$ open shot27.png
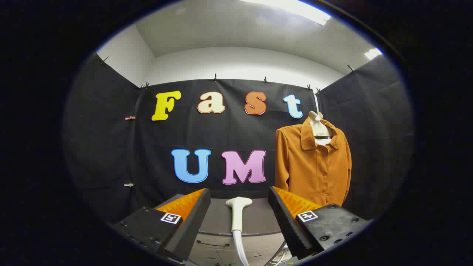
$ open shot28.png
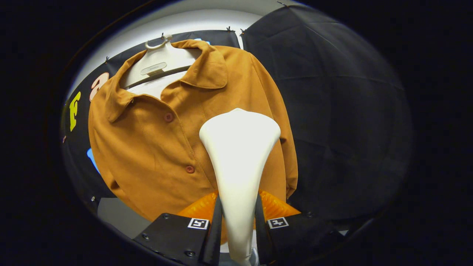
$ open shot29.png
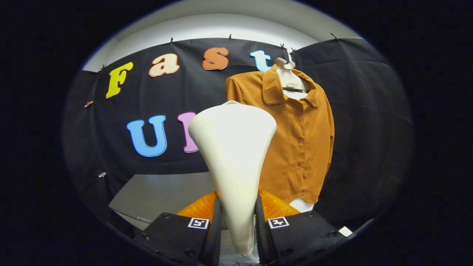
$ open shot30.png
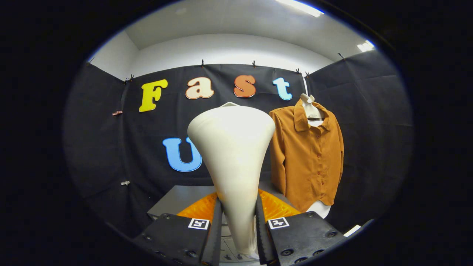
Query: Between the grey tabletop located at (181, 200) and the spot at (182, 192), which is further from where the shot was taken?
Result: the spot at (182, 192)
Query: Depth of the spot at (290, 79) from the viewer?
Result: 44.4 inches
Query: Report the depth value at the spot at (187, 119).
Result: 34.3 inches
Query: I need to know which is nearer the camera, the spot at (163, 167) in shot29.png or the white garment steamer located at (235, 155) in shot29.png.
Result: the white garment steamer located at (235, 155) in shot29.png
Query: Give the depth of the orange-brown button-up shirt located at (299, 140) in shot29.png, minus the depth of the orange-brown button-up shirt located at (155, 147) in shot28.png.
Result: 7.4 inches
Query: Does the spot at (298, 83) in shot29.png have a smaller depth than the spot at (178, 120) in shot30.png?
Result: yes
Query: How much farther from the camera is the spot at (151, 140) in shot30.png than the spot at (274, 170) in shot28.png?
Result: 22.2 inches
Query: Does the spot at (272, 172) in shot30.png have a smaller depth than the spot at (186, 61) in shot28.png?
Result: no
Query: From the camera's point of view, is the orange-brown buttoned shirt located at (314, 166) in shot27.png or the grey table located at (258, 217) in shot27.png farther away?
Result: the orange-brown buttoned shirt
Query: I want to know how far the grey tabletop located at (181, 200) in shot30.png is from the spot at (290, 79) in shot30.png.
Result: 60.0 inches
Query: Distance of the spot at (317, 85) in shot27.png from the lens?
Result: 49.1 inches
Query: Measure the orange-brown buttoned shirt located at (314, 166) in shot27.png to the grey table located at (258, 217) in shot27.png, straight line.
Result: 12.5 inches
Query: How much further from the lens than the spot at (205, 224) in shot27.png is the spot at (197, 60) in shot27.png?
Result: 32.1 inches
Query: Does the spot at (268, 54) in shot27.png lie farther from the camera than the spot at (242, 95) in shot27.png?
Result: yes
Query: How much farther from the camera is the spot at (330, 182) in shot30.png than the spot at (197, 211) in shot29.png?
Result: 13.6 inches
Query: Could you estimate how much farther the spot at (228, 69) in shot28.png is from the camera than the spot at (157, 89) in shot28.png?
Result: 1.2 inches
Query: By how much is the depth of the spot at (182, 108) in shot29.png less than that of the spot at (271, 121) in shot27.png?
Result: 13.4 inches
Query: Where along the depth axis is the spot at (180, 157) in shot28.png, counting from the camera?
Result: 6.4 inches
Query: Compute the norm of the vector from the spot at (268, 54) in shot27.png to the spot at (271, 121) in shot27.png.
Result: 47.0 inches
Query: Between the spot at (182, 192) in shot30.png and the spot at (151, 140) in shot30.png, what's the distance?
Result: 23.5 inches
